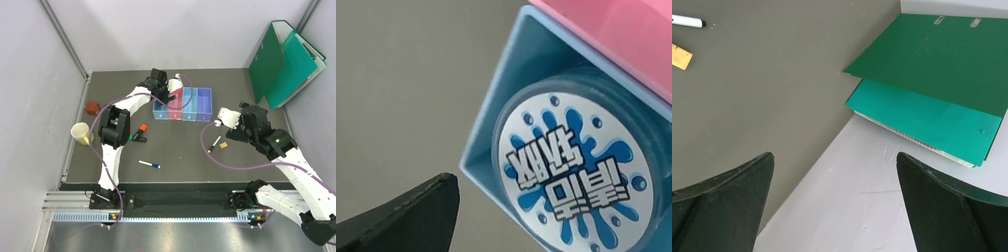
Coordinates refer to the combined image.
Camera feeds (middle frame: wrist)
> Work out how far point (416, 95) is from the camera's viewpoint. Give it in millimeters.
280 mm
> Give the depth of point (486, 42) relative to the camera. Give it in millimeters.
231 mm
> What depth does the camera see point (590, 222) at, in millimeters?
128 mm
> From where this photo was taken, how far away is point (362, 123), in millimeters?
329 mm
